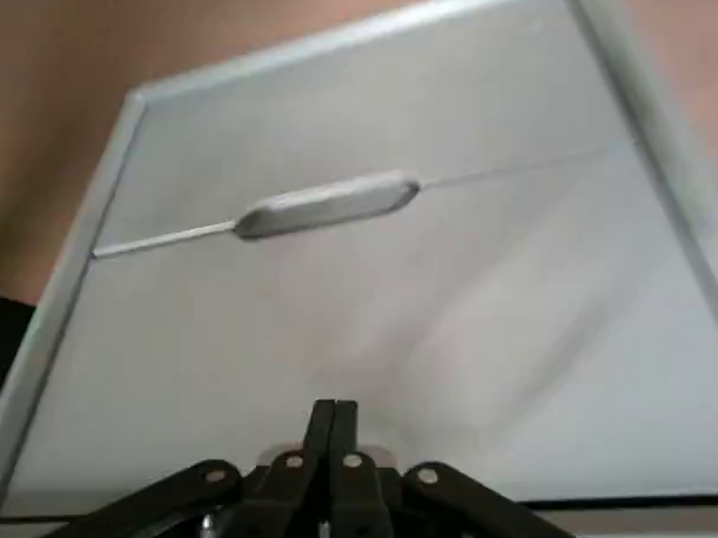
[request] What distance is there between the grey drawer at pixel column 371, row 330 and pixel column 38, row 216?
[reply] The straight-line distance between the grey drawer at pixel column 371, row 330 and pixel column 38, row 216 is 19.2 inches.
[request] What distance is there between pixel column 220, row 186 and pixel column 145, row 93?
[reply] The straight-line distance between pixel column 220, row 186 and pixel column 145, row 93 is 5.8 inches.
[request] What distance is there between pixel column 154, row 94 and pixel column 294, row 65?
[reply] The straight-line distance between pixel column 154, row 94 and pixel column 294, row 65 is 4.8 inches.
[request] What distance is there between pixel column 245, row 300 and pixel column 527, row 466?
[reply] The straight-line distance between pixel column 245, row 300 and pixel column 527, row 466 is 5.7 inches.
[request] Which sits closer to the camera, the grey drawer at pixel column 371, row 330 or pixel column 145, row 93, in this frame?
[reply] Looking at the grey drawer at pixel column 371, row 330 and pixel column 145, row 93, the camera sits closer to the grey drawer at pixel column 371, row 330.
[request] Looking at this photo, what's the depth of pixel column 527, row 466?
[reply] Pixel column 527, row 466 lies at roughly 5.8 inches from the camera.
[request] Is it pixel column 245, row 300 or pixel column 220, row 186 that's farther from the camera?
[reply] Between pixel column 245, row 300 and pixel column 220, row 186, the more distant from the lens is pixel column 220, row 186.
